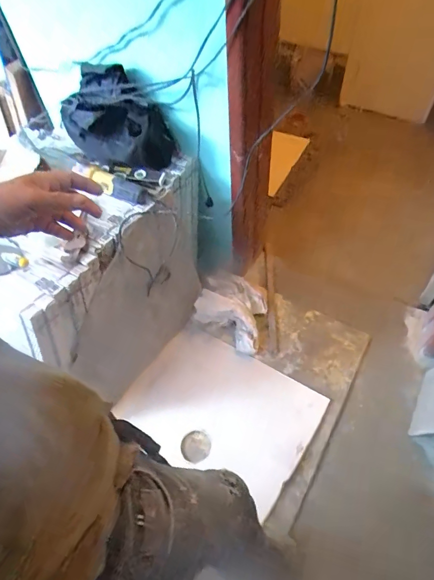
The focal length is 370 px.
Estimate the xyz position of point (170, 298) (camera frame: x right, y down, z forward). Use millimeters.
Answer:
(-164, 31, 1302)

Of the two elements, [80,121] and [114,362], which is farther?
[114,362]

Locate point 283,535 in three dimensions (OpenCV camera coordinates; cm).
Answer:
(20.6, 75.4, 113.1)

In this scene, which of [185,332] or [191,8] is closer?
[191,8]

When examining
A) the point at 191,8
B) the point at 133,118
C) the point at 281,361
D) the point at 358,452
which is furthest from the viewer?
the point at 281,361

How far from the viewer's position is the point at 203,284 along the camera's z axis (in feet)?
4.788

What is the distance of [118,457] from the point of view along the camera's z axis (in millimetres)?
421

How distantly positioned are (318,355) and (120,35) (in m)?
1.230

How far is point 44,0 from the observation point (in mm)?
1119

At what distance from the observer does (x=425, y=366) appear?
4.512 feet

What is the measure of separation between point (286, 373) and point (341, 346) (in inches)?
10.75

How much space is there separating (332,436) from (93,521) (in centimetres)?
112.4

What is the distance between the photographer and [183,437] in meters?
1.312

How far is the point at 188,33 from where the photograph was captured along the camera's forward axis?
865mm

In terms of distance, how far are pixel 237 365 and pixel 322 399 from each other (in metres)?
0.332

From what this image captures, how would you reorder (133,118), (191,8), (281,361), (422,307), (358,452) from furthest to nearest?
(422,307), (281,361), (358,452), (133,118), (191,8)

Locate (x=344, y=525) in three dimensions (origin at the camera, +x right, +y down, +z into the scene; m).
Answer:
(0.412, 0.758, 1.185)

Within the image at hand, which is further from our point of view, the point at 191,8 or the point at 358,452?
the point at 358,452

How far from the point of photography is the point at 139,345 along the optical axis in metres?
1.351

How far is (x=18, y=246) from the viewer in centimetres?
106.9

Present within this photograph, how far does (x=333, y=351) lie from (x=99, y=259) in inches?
35.97

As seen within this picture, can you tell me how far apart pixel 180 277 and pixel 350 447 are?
0.833 metres

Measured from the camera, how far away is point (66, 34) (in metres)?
1.146
